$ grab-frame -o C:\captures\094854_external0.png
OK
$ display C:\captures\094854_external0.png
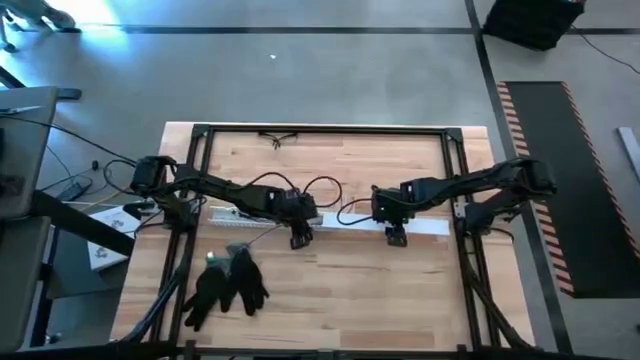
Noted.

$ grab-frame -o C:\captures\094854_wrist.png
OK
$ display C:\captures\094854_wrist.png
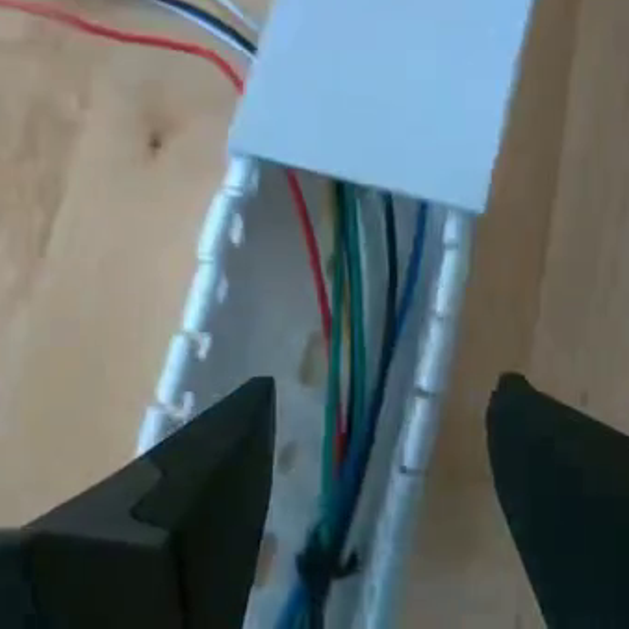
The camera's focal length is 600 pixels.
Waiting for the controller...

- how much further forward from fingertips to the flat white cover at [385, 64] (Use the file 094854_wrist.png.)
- 1.1 inches
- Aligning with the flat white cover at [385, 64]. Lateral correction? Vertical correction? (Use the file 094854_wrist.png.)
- right by 0.1 inches, then up by 2.3 inches
